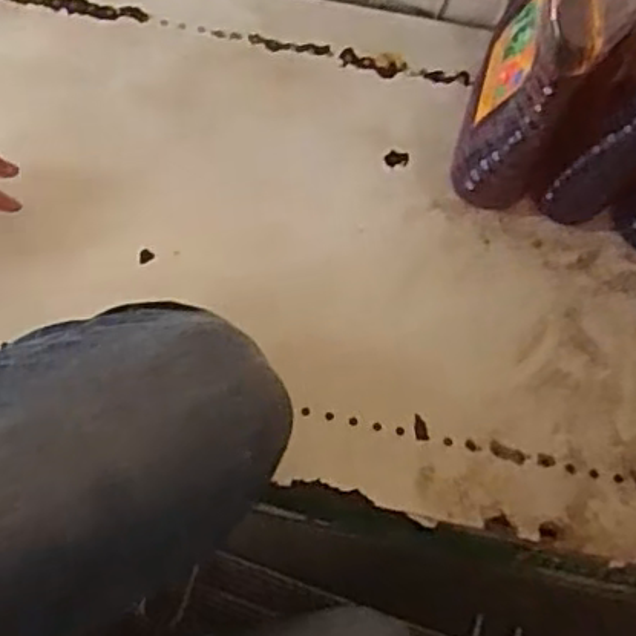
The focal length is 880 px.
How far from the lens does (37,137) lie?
63.9cm

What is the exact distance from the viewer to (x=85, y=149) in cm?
64.5

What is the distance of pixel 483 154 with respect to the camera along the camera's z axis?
0.639 m

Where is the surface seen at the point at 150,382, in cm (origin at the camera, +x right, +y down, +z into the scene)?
(-8.5, 3.1, 44.2)

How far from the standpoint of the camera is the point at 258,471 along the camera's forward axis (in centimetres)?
46.4

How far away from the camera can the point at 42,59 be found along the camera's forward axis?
26.37 inches

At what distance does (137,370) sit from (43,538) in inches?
3.53

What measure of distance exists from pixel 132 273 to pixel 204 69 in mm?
199

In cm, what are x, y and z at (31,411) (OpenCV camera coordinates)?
(-13.9, 4.5, 41.9)

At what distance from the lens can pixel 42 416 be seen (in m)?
0.418

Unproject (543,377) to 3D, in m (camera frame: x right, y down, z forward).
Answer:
(0.154, 0.038, 0.642)

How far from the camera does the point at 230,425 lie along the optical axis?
45.6cm

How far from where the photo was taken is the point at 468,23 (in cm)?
77.1

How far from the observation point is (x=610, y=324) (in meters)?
0.671

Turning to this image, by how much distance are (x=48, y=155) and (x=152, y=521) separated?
325 millimetres
